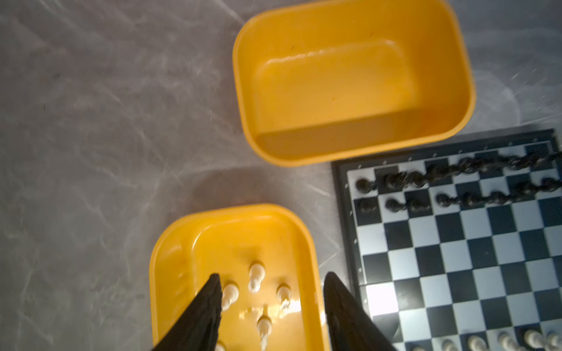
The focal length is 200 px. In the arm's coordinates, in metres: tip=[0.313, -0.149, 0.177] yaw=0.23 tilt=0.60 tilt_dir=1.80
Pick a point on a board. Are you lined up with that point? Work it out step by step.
Board: at (455, 271)
Where the gripper would land, going straight down: (273, 232)
Offset right in the image ≈ 0.216 m
Offset up in the image ≈ -0.041 m
Image right, in the arm's axes = (cos(yaw), sin(yaw)) = (cos(0.23), sin(0.23)) = (0.974, 0.228)
Image up, in the arm's axes = (-sin(yaw), cos(yaw)) = (-0.228, 0.974)
Move = offset right × image right + offset up × image up = 0.216 × (0.974, 0.228) + (-0.041) × (-0.228, 0.974) = (0.220, 0.009) m
Target = tip + move = (0.313, -0.149) + (0.220, 0.009) = (0.533, -0.140) m
Length of the move = √(0.220² + 0.009²) = 0.220 m
Lined up (within 0.02 m)? 0.220 ≥ 0.02, so no
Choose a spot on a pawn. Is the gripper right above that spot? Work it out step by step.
Pawn: at (256, 269)
Where the gripper would land, going straight down: (273, 232)
Offset right in the image ≈ -0.021 m
Offset up in the image ≈ -0.040 m
Image right, in the arm's axes = (cos(yaw), sin(yaw)) = (cos(0.23), sin(0.23)) = (0.974, 0.228)
Image up, in the arm's axes = (-sin(yaw), cos(yaw)) = (-0.228, 0.974)
Move = offset right × image right + offset up × image up = -0.021 × (0.974, 0.228) + (-0.040) × (-0.228, 0.974) = (-0.011, -0.044) m
Target = tip + move = (0.313, -0.149) + (-0.011, -0.044) = (0.302, -0.193) m
Length of the move = √((-0.011)² + (-0.044)²) = 0.045 m
Lined up (within 0.02 m)? 0.045 ≥ 0.02, so no
